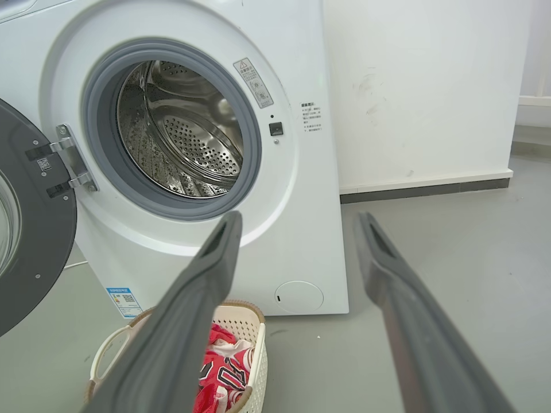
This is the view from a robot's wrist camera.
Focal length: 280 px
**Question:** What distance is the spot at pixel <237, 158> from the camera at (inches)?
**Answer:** About 36.2 in.

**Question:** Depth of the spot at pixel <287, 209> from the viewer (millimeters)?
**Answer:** About 542 mm.

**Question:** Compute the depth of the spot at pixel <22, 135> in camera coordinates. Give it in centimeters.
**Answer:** About 48.8 cm.

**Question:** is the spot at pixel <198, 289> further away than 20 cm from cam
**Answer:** No.

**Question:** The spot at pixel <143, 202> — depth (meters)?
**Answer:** About 0.613 m.

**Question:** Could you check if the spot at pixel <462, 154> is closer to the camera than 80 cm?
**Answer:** No.

